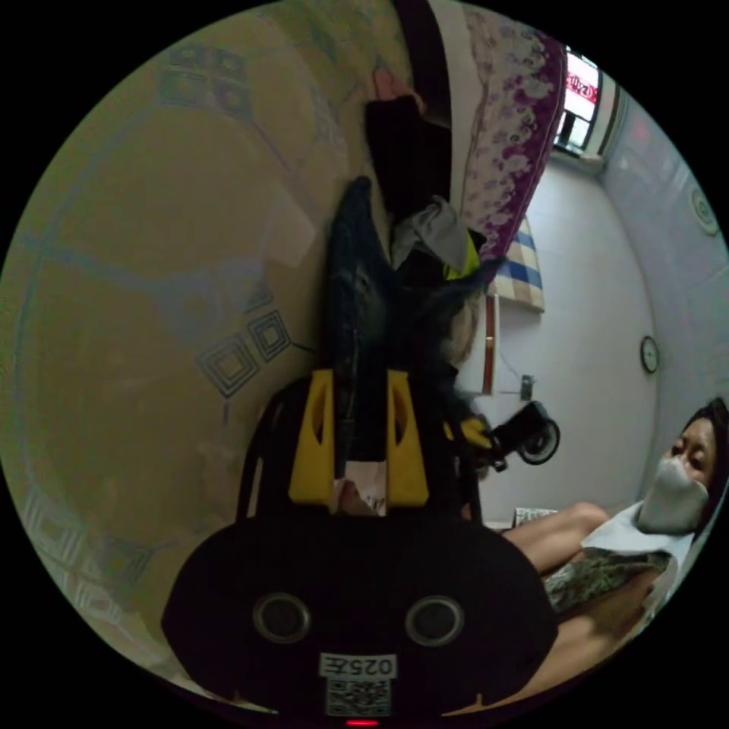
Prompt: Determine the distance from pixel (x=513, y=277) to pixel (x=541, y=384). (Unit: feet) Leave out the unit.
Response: 2.6

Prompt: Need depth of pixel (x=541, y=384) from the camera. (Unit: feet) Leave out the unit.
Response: 4.2

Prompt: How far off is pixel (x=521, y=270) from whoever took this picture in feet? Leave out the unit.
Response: 4.0

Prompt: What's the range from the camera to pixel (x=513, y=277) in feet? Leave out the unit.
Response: 4.0

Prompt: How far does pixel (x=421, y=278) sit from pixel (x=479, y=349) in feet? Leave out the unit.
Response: 2.1

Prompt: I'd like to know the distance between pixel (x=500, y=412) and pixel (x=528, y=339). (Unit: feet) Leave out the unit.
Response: 1.9

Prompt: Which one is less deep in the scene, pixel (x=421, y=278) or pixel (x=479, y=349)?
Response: pixel (x=421, y=278)

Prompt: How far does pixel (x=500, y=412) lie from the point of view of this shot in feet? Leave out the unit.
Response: 4.4

